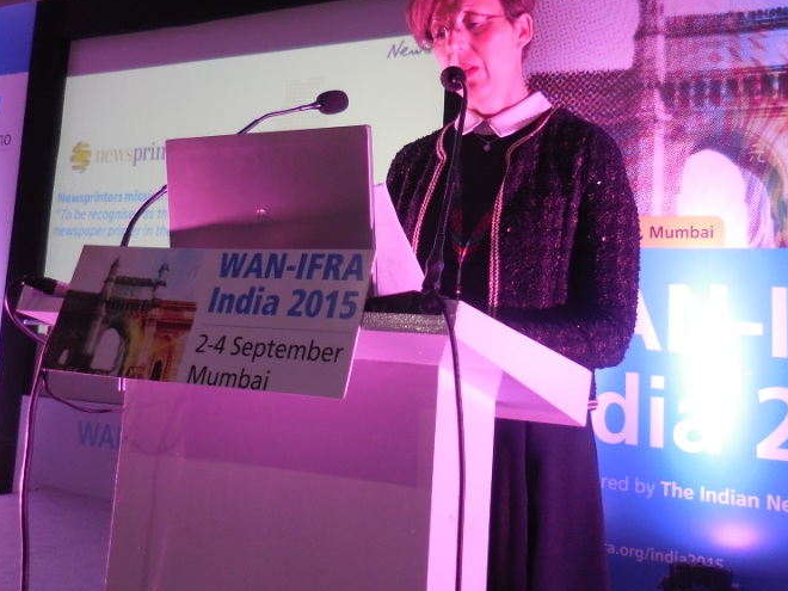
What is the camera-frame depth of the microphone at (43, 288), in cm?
130.0
